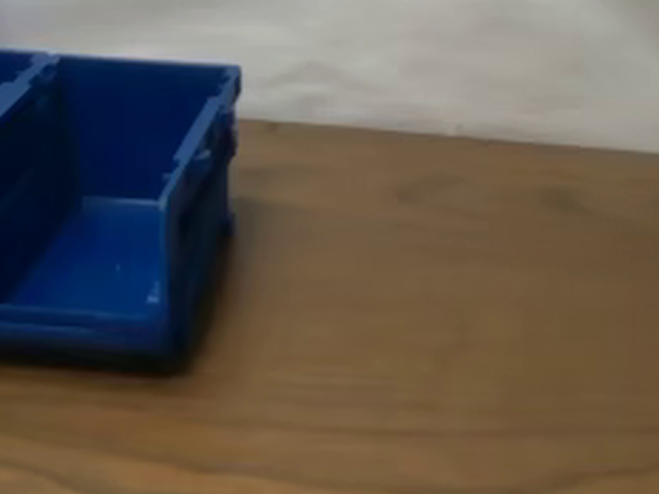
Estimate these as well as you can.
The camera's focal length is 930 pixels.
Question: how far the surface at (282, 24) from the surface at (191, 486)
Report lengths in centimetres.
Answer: About 32.2 centimetres, straight-line.

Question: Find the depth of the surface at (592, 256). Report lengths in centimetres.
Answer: It's 48.2 centimetres away.

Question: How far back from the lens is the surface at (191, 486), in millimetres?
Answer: 334 millimetres, roughly.

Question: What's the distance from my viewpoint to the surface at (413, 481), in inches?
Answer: Somewhere near 13.3 inches.

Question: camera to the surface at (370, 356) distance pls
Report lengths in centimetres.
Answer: Approximately 40.3 centimetres.

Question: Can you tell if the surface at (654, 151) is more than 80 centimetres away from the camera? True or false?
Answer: False.

